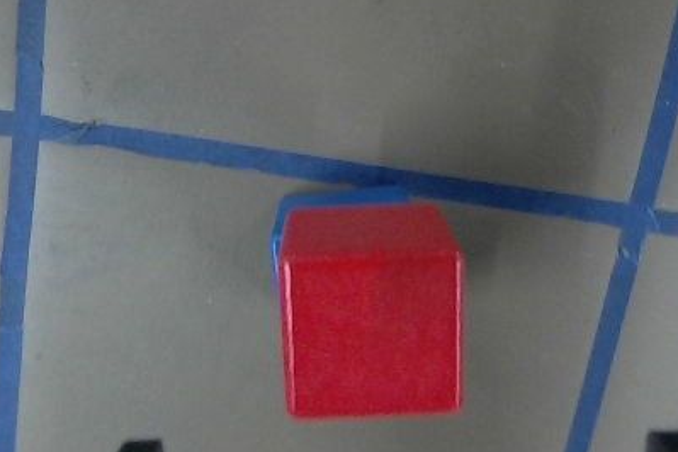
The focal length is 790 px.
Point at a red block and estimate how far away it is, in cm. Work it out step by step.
Pixel: (369, 276)
Edges: (282, 313), (460, 307)
Span in the image = √((460 - 282)² + (313 - 307)²) = 178 px
True span ≈ 4.8 cm
Distance from the camera = focal length × true span / span in the image = 790 × 4.8 / 178 = 21.3 cm
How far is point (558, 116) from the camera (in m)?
0.297
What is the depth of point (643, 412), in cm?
32.7
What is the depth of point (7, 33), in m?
0.286
